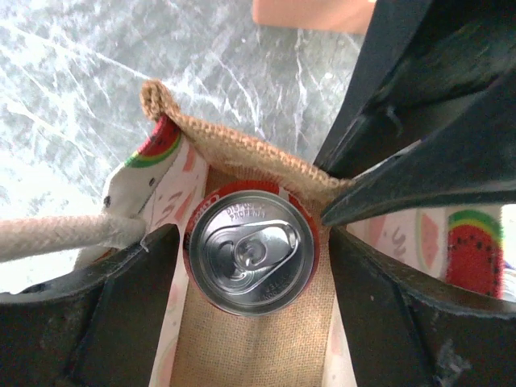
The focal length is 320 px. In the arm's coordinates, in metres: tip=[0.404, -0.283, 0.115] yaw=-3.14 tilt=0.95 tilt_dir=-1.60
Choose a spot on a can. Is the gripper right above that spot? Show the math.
Can: pixel (251, 242)
Spot straight below the gripper: (259, 235)
Gap right in the image: about -0.004 m
Gap up in the image: about -0.002 m
Image right, in the arm's axes = (cos(yaw), sin(yaw)) = (cos(-3.14), sin(-3.14)) = (-1.000, -0.002)
Image up, in the arm's axes = (-sin(yaw), cos(yaw)) = (0.002, -1.000)
Move = gap right * image right + gap up * image up = -0.004 * (-1.000, -0.002) + (-0.002) * (0.002, -1.000) = (0.004, 0.002) m
Goal = tip + move = (0.404, -0.283) + (0.004, 0.002) = (0.408, -0.281) m
Distance to move = sqrt(0.004^2 + 0.002^2) = 0.004 m
Lined up (within 0.02 m)? 0.004 < 0.02, so yes
